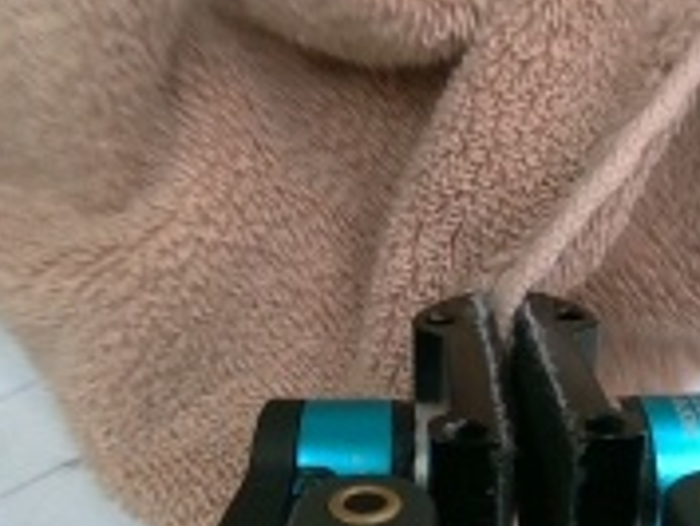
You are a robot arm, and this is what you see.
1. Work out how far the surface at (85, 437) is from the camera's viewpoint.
144 mm
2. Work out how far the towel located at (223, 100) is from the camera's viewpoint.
147 mm
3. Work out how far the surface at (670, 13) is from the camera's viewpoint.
127 mm
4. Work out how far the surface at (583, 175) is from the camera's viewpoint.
114 mm
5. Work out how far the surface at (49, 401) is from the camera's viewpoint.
168 mm
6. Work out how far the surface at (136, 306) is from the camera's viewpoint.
136 mm
